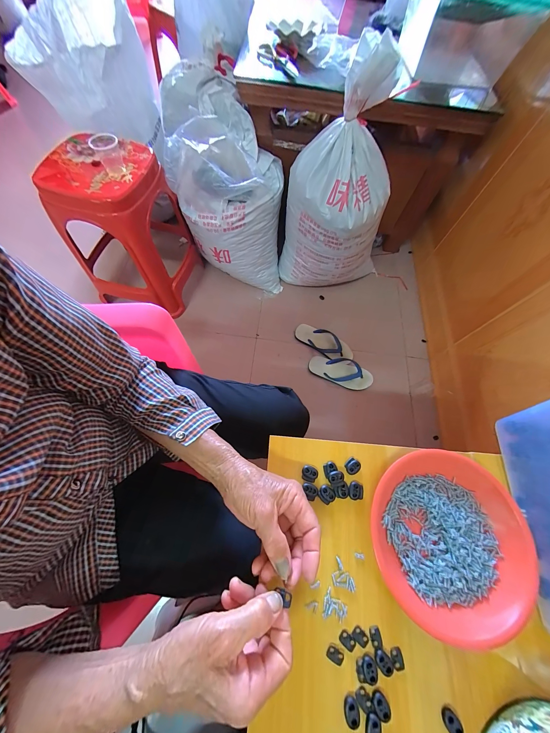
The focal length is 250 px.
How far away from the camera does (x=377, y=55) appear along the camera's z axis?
1.693ft

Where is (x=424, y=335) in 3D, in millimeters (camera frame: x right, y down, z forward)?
(603, -127, 1017)

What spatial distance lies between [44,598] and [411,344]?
115.2 centimetres

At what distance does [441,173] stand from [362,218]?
1.444 ft

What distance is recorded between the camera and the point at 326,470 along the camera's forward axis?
340mm

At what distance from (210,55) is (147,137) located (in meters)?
0.276

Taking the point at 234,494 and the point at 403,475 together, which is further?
the point at 403,475

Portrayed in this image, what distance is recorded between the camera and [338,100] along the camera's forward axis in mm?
666

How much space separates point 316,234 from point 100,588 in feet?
2.966

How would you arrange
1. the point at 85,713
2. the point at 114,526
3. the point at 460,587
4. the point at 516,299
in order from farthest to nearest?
1. the point at 516,299
2. the point at 114,526
3. the point at 460,587
4. the point at 85,713

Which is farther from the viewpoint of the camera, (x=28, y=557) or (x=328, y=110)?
(x=328, y=110)

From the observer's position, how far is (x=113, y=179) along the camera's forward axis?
0.633 meters

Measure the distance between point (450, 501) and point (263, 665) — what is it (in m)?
0.280

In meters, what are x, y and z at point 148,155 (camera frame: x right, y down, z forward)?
(-0.337, -0.563, 0.672)

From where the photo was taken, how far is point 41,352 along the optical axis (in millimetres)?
232

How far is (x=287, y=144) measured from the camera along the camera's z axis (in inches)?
30.23

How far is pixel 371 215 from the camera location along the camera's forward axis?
0.729 meters

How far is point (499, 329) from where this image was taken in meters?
0.705

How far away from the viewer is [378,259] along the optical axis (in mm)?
1154

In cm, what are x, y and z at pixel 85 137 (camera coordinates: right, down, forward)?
(-51.0, -61.6, 67.7)

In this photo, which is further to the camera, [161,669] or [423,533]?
[423,533]

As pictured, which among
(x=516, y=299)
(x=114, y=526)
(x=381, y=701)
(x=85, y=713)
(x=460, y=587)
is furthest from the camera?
(x=516, y=299)

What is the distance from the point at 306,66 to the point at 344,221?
0.422 metres
